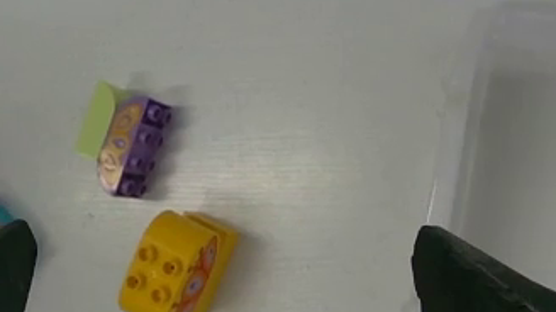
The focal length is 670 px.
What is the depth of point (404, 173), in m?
0.367
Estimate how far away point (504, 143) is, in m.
0.351
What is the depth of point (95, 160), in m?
0.399
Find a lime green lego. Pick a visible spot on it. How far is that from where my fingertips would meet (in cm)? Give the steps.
Where the fingertips would meet: at (220, 240), depth ≈ 14.9 cm
Lime green lego: at (104, 100), depth ≈ 40.1 cm
Ahead = object depth − fingertip depth = 40.1 − 14.9 = 25.2 cm
Right of the fingertips ≈ -7.9 cm
Down from the fingertips ≈ -5.3 cm
Straight-line distance = √(ahead² + right² + down²) = √(25.2² + (-7.9)² + (-5.3)²) = 26.9 cm
